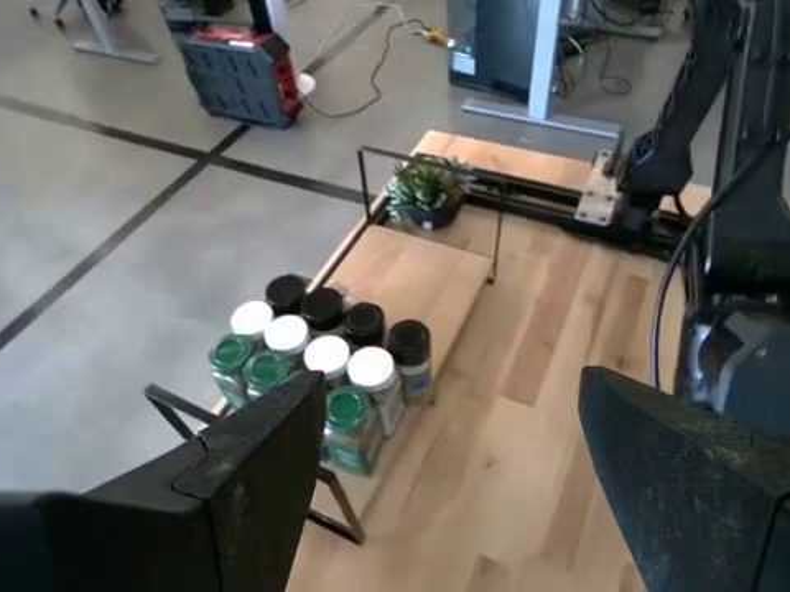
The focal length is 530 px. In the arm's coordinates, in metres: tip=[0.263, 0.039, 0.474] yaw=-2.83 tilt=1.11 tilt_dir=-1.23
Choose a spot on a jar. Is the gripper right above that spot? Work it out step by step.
Jar: pixel (371, 364)
Spot straight below the gripper: below the picture
Offset right in the picture: about -0.059 m
Offset up in the picture: about 0.247 m
Picture right, in the arm's axes = (cos(yaw), sin(yaw)) = (cos(-2.83), sin(-2.83)) = (-0.952, -0.307)
Picture up, in the arm's axes = (-sin(yaw), cos(yaw)) = (0.307, -0.952)
Move = offset right * picture right + offset up * picture up = -0.059 * (-0.952, -0.307) + 0.247 * (0.307, -0.952) = (0.132, -0.217) m
Goal = tip + move = (0.263, 0.039) + (0.132, -0.217) = (0.395, -0.178) m
Length of the move = sqrt(0.132^2 + (-0.217)^2) = 0.254 m
Lined up (within 0.02 m)? 0.254 >= 0.02, so no
